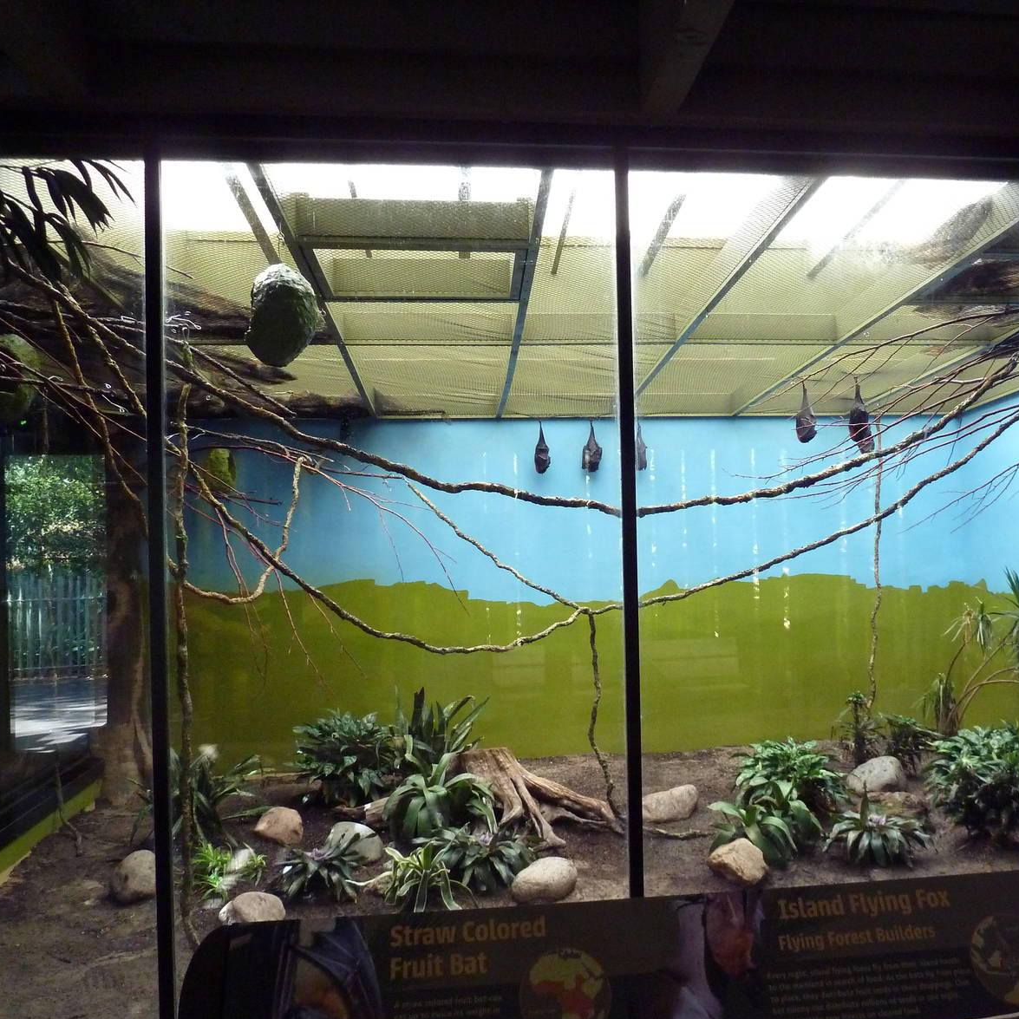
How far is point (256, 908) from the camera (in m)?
3.38
